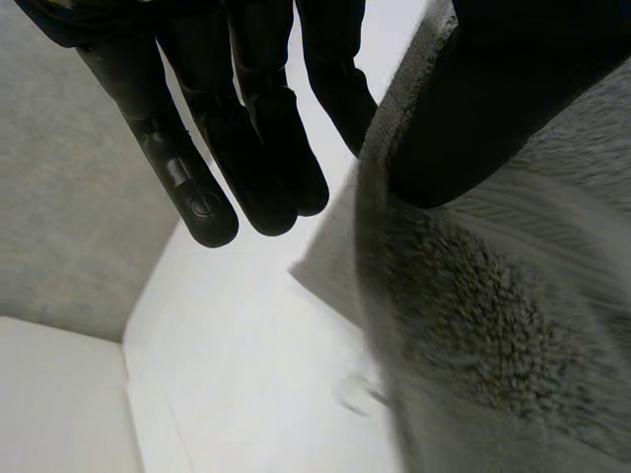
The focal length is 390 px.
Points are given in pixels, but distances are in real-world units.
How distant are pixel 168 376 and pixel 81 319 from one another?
1.027ft

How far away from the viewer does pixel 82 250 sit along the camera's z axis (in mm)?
667

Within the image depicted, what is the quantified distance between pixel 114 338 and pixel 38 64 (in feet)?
1.561

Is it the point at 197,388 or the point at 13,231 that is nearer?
the point at 197,388

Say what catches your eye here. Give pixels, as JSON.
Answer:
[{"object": "towel", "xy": [494, 324]}]

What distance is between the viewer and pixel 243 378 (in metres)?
0.363

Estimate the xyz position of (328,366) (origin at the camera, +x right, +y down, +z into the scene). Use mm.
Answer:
(9, 94, 289)

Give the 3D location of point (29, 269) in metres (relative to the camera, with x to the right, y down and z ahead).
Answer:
(-0.475, 0.049, 0.633)

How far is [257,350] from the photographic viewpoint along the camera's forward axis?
0.364m

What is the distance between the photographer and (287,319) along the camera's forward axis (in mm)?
348

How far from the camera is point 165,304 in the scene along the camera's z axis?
608 millimetres

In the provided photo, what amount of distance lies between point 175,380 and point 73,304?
13.31 inches

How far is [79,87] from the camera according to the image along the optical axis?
23.96 inches

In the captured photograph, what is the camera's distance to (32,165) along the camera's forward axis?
0.601 meters

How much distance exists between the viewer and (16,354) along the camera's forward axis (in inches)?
21.93

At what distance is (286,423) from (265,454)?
32mm

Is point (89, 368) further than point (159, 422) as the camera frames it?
Yes

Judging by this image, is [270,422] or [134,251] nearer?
[270,422]
